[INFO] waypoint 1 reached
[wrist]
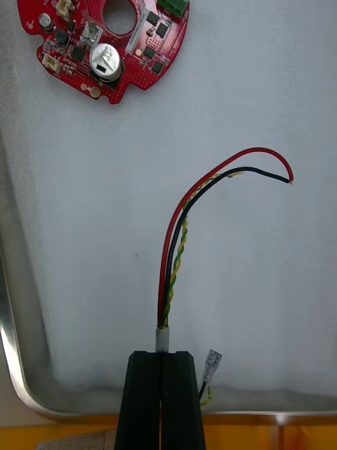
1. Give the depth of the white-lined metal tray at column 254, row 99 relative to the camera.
around 168 mm
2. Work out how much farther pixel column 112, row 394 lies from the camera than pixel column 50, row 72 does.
around 54 mm
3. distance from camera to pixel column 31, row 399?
around 195 mm
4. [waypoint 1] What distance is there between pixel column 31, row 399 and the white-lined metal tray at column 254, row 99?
around 251 mm
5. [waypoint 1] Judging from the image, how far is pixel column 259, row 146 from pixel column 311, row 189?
around 46 mm
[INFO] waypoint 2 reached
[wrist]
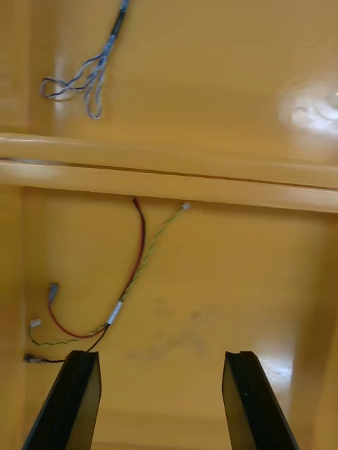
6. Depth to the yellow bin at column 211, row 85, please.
around 225 mm
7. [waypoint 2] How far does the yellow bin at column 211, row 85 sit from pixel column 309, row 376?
around 294 mm
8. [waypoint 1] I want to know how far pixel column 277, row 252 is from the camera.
around 191 mm
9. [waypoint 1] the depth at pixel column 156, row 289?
around 200 mm
